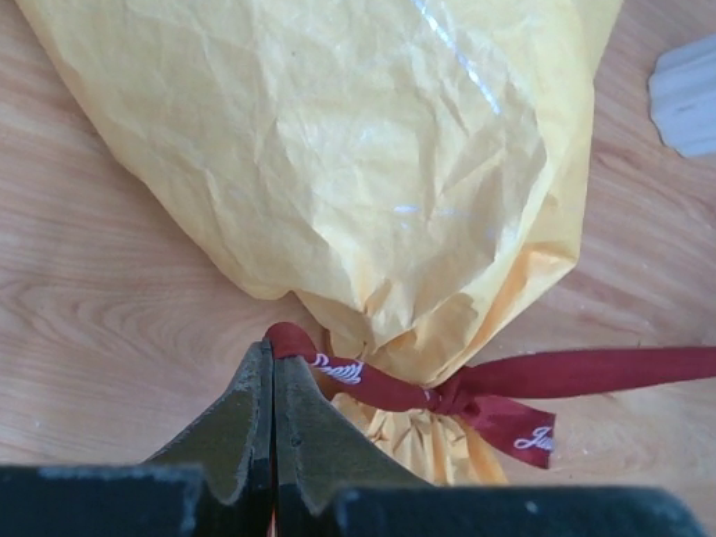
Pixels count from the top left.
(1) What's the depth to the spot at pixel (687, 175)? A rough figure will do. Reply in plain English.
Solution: Approximately 19 inches.
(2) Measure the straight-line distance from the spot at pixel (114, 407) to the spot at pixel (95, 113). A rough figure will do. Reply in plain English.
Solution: Roughly 5 inches.
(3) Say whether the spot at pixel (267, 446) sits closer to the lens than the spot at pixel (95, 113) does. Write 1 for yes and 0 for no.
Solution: 1
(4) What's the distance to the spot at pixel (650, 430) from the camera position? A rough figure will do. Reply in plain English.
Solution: 17 inches from the camera.
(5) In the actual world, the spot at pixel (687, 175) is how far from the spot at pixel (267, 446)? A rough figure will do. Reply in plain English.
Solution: Around 19 inches.
